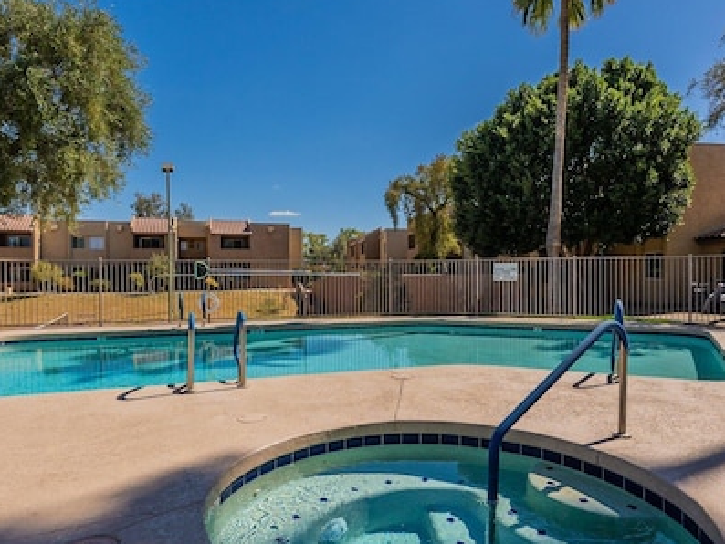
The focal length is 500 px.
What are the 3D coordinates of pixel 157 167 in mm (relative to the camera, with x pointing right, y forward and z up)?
(-5715, 14041, 2919)

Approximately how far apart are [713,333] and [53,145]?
15.9 m

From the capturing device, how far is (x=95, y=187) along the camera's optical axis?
1366 centimetres

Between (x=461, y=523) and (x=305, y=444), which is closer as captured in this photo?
(x=461, y=523)

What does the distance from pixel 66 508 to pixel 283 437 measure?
5.10 feet

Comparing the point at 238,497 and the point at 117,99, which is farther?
the point at 117,99

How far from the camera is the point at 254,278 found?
62.5 feet

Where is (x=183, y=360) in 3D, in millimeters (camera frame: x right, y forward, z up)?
(-3441, 9615, -1712)

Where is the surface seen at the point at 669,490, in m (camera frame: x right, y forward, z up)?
(1.87, 3.06, -1.34)

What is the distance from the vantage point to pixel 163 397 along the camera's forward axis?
5.32 meters

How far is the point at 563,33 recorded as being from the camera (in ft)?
45.3

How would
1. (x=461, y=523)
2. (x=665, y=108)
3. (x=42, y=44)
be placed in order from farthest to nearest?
(x=665, y=108) → (x=42, y=44) → (x=461, y=523)

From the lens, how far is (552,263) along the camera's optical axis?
1416cm

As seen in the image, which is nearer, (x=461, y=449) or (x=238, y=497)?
(x=238, y=497)

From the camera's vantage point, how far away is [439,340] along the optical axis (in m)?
12.2

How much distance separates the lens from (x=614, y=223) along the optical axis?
1654 cm

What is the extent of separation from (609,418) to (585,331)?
856cm

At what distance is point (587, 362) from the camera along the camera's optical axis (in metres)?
9.55

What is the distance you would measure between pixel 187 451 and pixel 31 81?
11.9m

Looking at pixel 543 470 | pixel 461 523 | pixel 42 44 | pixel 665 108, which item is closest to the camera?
pixel 461 523

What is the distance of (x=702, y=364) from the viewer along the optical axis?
29.9ft

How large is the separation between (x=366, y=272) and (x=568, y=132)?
8.24 meters

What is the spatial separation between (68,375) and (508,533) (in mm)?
7847
